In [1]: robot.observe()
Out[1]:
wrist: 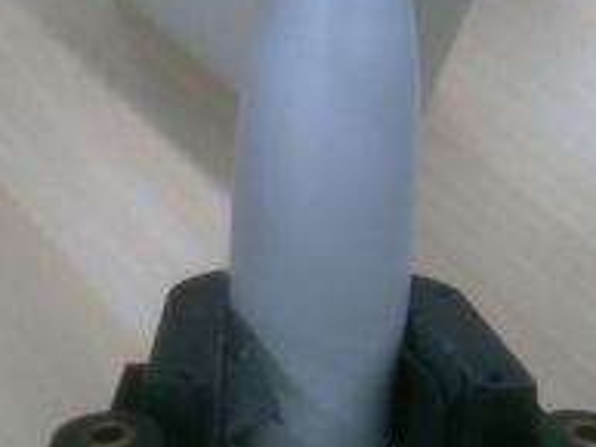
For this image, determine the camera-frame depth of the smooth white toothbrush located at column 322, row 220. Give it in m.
0.081
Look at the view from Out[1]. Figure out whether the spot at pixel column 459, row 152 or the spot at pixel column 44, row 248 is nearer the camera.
spot at pixel column 44, row 248
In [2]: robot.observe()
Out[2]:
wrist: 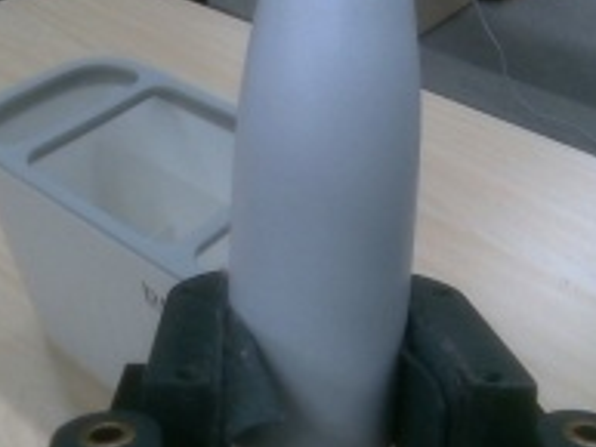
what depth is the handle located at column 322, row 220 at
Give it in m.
0.081
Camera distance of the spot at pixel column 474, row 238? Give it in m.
0.373
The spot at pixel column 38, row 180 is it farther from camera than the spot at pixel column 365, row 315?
yes
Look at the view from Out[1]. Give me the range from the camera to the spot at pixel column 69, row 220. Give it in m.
0.233
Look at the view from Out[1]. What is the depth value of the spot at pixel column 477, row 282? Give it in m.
0.237
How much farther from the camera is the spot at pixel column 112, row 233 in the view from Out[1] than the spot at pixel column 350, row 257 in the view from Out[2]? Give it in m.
0.151
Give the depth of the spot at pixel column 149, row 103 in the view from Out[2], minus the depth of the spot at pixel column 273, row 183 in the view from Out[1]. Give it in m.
0.185
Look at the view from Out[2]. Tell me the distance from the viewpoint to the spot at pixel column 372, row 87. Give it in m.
0.080
